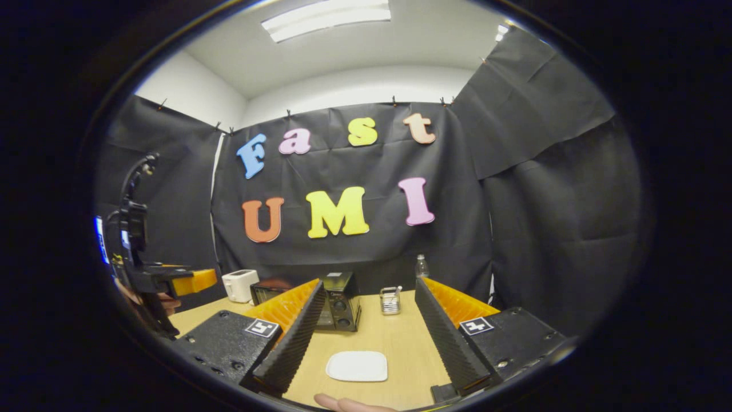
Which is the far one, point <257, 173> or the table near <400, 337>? point <257, 173>
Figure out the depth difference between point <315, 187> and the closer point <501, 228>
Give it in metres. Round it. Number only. 0.30
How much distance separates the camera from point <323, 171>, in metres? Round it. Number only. 1.11
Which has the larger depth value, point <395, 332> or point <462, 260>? point <462, 260>
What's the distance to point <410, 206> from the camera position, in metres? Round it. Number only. 1.00
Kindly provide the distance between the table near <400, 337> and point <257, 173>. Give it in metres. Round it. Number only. 1.33
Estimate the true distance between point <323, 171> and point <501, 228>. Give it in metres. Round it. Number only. 1.12
